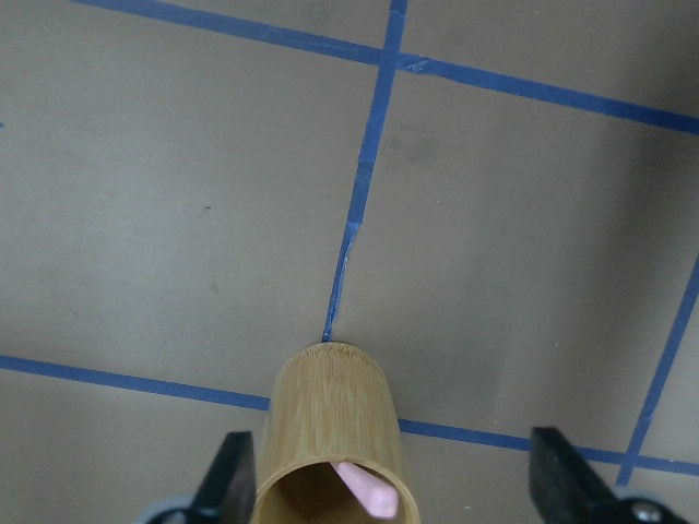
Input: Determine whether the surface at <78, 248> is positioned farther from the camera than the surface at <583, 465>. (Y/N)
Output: Y.
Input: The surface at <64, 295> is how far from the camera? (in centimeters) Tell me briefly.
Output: The camera is 33.0 cm from the surface at <64, 295>.
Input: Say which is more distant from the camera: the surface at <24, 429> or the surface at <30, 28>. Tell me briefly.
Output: The surface at <24, 429> is deeper.
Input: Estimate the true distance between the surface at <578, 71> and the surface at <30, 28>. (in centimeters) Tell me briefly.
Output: Around 32.5 cm, point to point.
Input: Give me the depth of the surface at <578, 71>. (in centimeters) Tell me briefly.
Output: I'd say 30.9 cm.
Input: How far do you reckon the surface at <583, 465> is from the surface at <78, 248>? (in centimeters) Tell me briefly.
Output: approx 31.1 cm
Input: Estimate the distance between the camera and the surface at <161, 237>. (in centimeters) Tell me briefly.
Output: It's 32.3 cm away.
